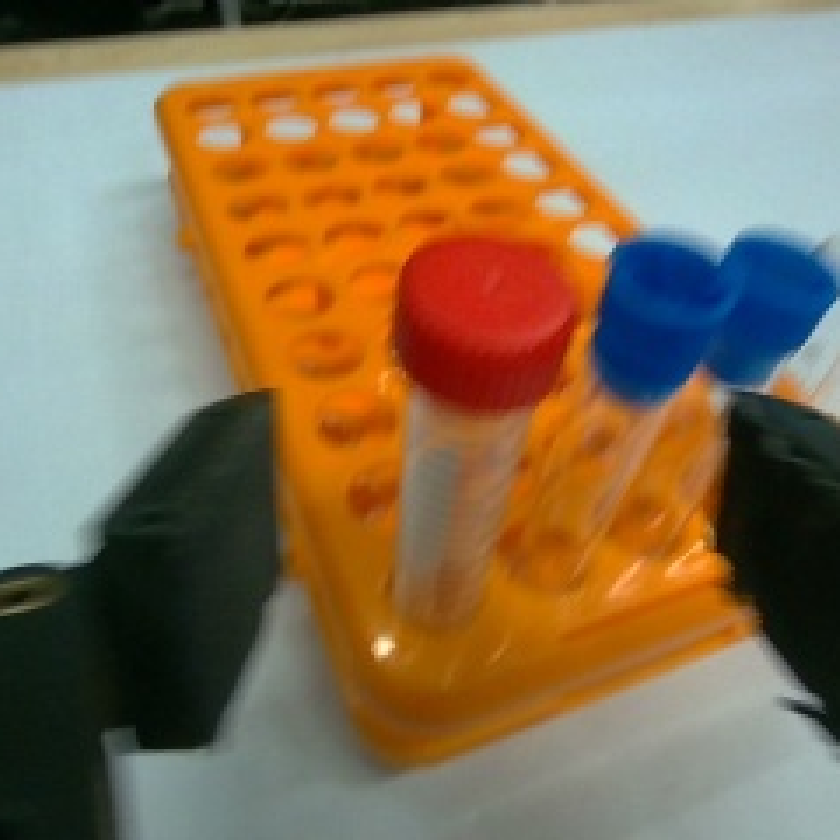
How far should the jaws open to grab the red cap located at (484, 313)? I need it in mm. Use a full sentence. From the image, the width of the red cap located at (484, 313) is estimated at 20 mm.
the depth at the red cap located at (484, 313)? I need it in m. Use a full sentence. The depth of the red cap located at (484, 313) is 0.088 m.
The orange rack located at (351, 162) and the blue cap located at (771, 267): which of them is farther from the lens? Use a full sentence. Of the two, the orange rack located at (351, 162) and the blue cap located at (771, 267), the farther is the orange rack.
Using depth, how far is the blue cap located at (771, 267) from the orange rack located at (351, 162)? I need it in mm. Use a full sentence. The distance from the blue cap located at (771, 267) to the orange rack located at (351, 162) is 167 mm.
